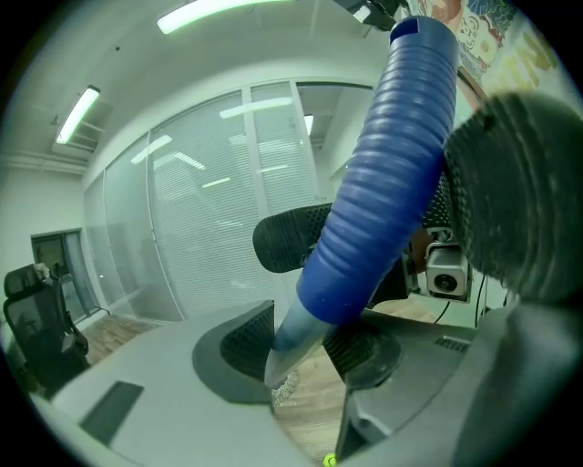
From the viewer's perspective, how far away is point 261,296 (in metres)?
1.23

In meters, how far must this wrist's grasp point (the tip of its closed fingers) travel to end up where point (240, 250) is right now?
1.17

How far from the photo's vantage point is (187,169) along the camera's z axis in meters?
1.06

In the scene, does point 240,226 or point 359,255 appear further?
point 240,226

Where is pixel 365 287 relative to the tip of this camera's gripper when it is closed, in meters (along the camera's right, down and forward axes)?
(0.034, -0.022, -0.038)

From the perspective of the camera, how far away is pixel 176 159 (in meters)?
1.04

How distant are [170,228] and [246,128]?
4.017 feet

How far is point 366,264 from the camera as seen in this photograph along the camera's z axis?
6.9 centimetres

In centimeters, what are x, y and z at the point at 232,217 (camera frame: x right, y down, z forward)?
(-53.4, -14.1, 113.4)

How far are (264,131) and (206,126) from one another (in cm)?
61.9

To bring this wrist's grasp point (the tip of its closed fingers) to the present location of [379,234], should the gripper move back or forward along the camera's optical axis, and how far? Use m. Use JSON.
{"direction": "back", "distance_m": 0.045}

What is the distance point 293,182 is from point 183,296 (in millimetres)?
1696

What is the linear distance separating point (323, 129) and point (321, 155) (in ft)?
3.19

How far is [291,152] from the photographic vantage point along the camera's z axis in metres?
1.08

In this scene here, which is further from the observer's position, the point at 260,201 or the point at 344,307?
the point at 260,201

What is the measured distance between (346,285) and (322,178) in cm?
500.7

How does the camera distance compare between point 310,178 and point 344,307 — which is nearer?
point 344,307

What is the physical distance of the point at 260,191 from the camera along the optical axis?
3.641 ft

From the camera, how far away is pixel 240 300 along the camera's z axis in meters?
1.24

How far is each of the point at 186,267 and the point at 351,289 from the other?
162.4 cm

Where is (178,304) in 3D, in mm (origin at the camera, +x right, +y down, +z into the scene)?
(-1376, 839, 1238)

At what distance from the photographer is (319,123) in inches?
125.98

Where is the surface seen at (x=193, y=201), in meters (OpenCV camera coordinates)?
(-0.941, -0.305, 1.104)

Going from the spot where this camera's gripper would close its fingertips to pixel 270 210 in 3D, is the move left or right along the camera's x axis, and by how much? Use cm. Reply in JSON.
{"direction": "left", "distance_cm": 21.0}

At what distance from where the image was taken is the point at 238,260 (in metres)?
1.18
